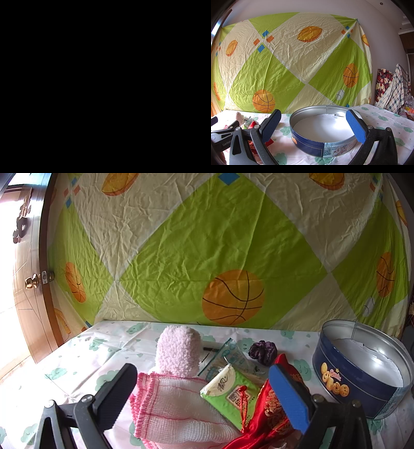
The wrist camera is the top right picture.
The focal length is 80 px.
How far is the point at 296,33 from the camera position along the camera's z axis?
355 millimetres

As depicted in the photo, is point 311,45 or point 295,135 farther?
point 311,45

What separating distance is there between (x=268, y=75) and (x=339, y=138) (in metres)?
0.416

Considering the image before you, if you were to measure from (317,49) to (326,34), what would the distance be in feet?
0.414

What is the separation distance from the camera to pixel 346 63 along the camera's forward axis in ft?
1.519

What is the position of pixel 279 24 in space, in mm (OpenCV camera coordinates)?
(-208, -379, 321)

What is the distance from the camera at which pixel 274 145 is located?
0.570 ft

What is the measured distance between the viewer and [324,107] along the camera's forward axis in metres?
0.400

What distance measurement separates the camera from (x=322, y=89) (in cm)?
45.7

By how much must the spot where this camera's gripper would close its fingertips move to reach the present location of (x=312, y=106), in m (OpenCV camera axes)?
(-0.005, 0.058, 0.260)

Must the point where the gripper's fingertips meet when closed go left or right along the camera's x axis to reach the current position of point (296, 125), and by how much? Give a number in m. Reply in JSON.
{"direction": "left", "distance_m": 0.073}

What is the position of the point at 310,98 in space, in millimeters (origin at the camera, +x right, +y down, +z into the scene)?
(-16, 65, 450)

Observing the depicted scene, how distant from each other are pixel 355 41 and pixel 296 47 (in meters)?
0.439

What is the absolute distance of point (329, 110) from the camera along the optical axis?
0.397 meters

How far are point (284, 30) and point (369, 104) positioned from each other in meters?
0.782

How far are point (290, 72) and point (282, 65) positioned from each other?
0.060 m

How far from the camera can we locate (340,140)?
20.3 cm

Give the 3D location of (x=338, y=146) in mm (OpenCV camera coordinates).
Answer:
(57, 134, 134)

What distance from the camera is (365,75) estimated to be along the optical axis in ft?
1.555

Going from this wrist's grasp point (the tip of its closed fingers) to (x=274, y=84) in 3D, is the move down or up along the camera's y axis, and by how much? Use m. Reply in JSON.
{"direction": "up", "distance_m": 0.049}

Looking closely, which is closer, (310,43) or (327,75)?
(310,43)

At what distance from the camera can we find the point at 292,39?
0.355 m

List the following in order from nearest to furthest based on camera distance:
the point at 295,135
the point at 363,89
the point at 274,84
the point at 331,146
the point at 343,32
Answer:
the point at 331,146
the point at 295,135
the point at 274,84
the point at 343,32
the point at 363,89

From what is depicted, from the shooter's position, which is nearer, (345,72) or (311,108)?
(311,108)

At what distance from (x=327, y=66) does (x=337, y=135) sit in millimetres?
350

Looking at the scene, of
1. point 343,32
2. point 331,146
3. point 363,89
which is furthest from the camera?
point 363,89

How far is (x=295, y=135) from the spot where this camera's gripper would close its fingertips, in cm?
11.4
